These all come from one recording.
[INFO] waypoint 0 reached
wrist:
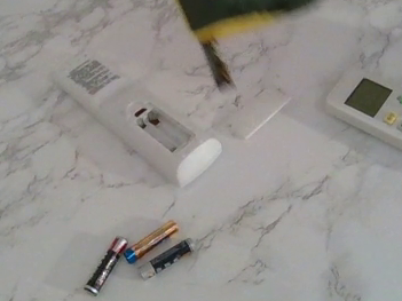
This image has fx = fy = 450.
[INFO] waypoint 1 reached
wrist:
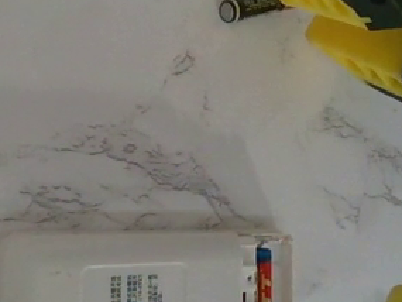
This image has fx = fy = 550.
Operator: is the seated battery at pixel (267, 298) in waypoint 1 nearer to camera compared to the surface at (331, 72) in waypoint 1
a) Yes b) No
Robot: a) Yes
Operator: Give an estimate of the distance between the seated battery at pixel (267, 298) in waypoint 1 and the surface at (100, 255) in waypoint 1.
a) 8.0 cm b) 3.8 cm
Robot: a) 8.0 cm
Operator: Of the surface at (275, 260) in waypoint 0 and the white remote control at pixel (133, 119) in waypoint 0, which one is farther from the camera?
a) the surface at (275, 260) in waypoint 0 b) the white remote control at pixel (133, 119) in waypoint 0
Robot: b) the white remote control at pixel (133, 119) in waypoint 0
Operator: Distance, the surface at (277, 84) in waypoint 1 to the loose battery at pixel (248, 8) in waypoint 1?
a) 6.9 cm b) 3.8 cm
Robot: b) 3.8 cm
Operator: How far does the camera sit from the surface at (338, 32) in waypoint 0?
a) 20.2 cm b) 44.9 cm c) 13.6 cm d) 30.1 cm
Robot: b) 44.9 cm
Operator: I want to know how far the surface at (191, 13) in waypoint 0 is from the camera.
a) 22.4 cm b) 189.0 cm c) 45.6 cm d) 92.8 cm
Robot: a) 22.4 cm
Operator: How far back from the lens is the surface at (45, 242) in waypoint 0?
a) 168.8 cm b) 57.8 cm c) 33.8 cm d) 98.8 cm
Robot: c) 33.8 cm
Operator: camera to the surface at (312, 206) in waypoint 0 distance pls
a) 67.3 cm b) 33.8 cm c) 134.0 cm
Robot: b) 33.8 cm
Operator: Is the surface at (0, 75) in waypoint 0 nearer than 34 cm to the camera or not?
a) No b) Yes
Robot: a) No
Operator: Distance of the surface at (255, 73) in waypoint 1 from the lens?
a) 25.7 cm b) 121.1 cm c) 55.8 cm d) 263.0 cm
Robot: a) 25.7 cm
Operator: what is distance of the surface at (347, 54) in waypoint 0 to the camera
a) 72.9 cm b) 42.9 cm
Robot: b) 42.9 cm
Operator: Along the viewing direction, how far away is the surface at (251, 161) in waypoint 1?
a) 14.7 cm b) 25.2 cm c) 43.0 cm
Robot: b) 25.2 cm
